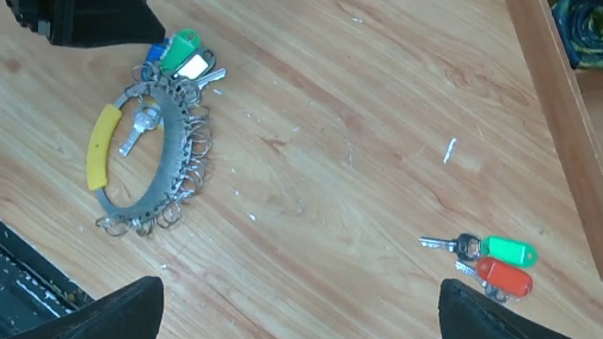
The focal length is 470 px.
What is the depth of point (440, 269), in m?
0.399
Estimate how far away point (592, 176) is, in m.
0.380
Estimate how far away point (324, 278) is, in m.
0.396
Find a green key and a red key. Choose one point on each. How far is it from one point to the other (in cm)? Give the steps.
Green key: pixel (517, 253), depth ≈ 39.6 cm
Red key: pixel (502, 275), depth ≈ 39.2 cm
Offset in the image plane ≈ 2.4 cm
Depth offset = 39.6 − 39.2 = 0.4 cm
Distance = √(offset in the image plane² + depth offset²) = √(2.4² + 0.4²) = 2.4 cm
